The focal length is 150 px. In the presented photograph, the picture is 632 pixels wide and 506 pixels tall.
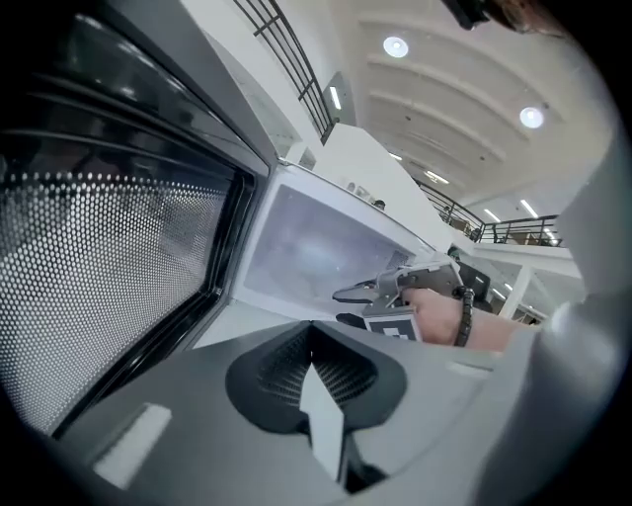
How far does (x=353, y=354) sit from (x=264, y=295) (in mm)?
211

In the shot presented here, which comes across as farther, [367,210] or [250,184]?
[367,210]

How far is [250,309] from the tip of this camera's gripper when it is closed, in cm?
18.3

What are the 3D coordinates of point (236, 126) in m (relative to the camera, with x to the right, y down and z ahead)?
(-0.044, -0.073, 0.067)

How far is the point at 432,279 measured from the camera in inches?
6.35

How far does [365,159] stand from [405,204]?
115.0cm

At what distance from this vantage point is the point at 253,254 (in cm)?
23.0

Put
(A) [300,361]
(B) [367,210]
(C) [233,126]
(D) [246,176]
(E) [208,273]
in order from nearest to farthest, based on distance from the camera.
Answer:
(C) [233,126] → (A) [300,361] → (D) [246,176] → (E) [208,273] → (B) [367,210]

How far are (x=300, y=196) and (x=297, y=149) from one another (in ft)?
9.40

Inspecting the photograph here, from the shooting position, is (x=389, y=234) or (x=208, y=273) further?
(x=389, y=234)

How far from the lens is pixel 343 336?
8.0 cm

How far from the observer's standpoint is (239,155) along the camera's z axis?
0.293ft

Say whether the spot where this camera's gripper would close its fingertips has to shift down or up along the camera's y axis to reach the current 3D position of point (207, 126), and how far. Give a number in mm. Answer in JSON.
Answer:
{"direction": "up", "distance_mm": 113}

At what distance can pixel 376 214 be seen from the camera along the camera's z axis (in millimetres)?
218

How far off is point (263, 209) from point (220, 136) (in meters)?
0.14

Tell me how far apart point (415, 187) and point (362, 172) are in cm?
109.4

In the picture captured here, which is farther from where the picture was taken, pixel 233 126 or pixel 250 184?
pixel 250 184

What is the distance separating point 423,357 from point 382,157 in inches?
133.76

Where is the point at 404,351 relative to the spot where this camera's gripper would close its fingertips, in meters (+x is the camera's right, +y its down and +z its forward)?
(0.038, -0.003, -0.051)

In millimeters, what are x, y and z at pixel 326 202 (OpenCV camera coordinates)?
(21, -70, 205)

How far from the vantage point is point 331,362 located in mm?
82

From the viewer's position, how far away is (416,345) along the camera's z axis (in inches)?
2.41

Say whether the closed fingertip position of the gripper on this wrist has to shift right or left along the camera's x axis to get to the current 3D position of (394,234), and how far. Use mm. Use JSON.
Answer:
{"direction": "right", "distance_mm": 134}

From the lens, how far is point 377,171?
2522 millimetres

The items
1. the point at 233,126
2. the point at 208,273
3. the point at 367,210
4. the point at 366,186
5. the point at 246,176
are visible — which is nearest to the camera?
the point at 233,126

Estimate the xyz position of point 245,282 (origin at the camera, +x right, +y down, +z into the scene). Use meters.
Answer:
(-0.112, 0.053, 0.238)

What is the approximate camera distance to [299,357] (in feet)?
0.29
